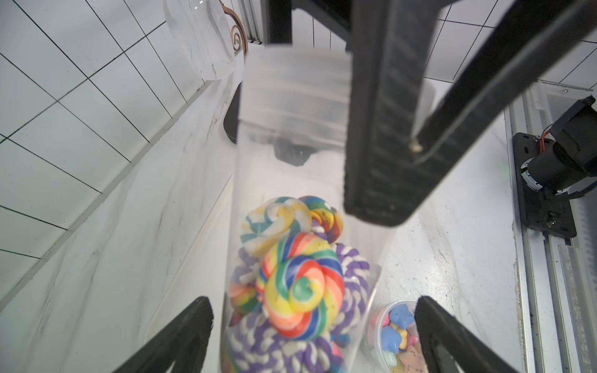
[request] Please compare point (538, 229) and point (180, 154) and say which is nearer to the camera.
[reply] point (538, 229)
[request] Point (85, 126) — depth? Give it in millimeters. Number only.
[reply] 365
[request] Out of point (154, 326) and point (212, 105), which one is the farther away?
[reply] point (212, 105)
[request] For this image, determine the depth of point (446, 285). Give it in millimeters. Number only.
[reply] 304
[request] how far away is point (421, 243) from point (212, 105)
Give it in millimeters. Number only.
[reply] 511
